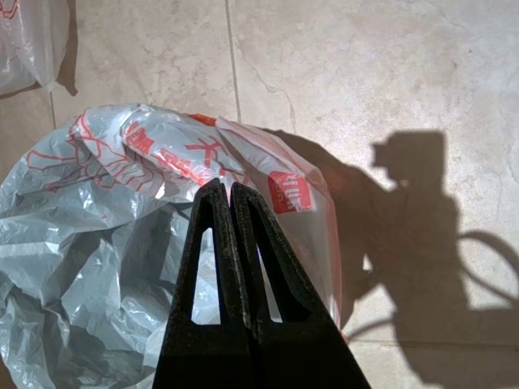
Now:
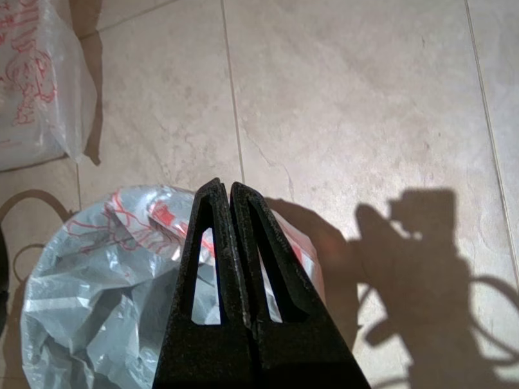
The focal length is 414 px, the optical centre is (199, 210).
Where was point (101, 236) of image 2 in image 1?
[69, 170]
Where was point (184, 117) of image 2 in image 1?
[171, 36]
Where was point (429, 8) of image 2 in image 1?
out of view
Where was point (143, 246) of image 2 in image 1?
[120, 182]
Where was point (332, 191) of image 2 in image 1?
[339, 120]
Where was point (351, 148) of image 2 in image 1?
[364, 70]
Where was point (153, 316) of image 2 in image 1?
[137, 261]
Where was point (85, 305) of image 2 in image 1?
[54, 251]
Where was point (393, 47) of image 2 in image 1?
out of view
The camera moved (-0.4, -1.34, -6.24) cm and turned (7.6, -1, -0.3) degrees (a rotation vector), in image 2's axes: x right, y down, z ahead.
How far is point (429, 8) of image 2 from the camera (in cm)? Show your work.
In image 1: out of view, so can't triangulate
Depth: about 49.5 cm
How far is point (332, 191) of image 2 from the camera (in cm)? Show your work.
In image 1: (339, 120)
Lens distortion: small
With the camera's turn undone = (339, 120) rotated by (-7.6, 1, 0.3) degrees = (345, 177)
Disparity in y = 177 - 191 = -14 px
Pixels from centre = 177 - 210 = -33 px
Depth = (focal length * move down - pixels from centre * move ahead) / disparity = (414 * (-1.34) - (-33) * (-6.24)) / (-14) = (-554.76 - 205.92) / (-14) = -760.68 / (-14) = 54.3 cm
